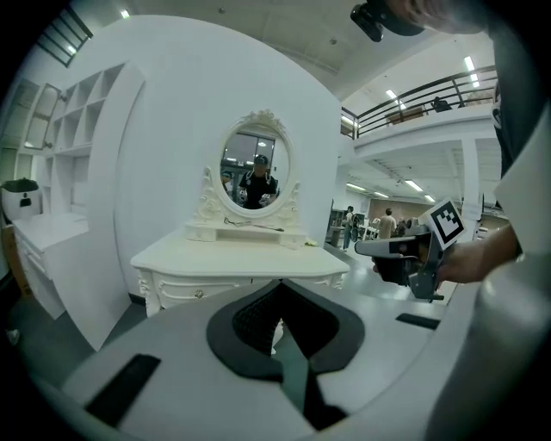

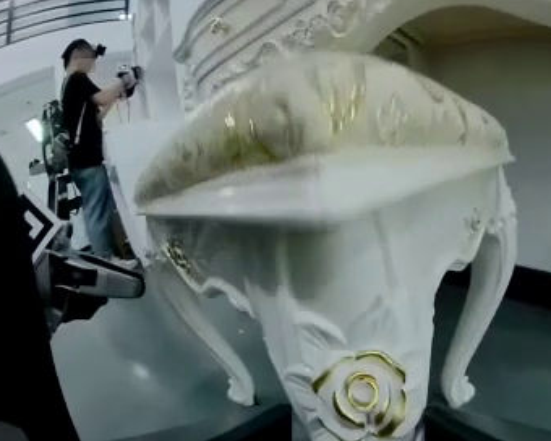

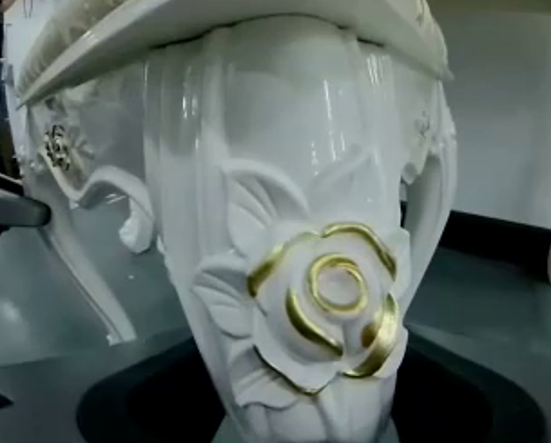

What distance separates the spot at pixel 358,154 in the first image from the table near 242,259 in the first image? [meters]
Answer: Approx. 3.469m
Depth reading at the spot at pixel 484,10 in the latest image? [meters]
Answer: Approx. 0.309m
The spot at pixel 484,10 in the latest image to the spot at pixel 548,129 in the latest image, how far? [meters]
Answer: Approx. 0.265m
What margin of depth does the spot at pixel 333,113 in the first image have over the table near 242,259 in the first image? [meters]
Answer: Approx. 0.333m
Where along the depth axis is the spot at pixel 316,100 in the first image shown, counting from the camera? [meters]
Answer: Approx. 0.802m
